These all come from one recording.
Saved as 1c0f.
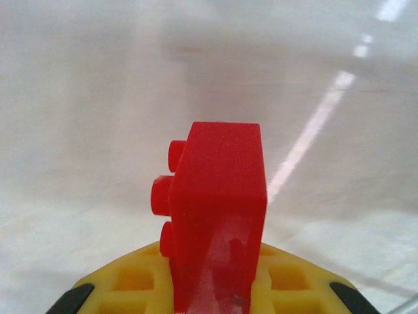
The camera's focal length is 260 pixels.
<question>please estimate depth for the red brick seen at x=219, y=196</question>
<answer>About 53 mm</answer>
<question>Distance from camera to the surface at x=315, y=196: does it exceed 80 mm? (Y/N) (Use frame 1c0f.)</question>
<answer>Y</answer>
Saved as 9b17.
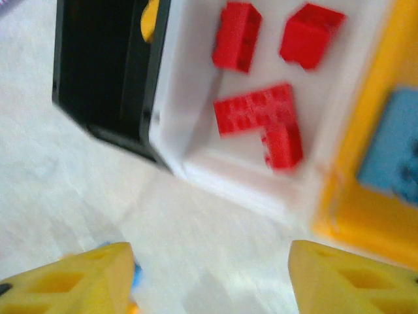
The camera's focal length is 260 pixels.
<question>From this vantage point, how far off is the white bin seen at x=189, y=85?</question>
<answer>About 195 mm</answer>
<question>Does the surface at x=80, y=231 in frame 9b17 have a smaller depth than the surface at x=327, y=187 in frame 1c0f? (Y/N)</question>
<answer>N</answer>
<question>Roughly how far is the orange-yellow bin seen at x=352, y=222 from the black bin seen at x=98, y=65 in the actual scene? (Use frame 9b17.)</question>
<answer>About 262 mm</answer>
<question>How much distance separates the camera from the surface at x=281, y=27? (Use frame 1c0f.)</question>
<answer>About 105 mm</answer>
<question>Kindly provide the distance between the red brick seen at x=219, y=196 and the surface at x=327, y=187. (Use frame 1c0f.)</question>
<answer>About 113 mm</answer>
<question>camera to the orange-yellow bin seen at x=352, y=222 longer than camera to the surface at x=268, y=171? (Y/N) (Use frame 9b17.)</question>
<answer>N</answer>
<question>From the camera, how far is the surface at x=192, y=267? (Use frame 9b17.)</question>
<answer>About 289 mm</answer>
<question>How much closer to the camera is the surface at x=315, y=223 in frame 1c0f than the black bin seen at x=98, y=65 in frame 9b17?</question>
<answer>97 mm</answer>
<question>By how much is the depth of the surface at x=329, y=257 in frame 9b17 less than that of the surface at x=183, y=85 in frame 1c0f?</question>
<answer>47 mm</answer>
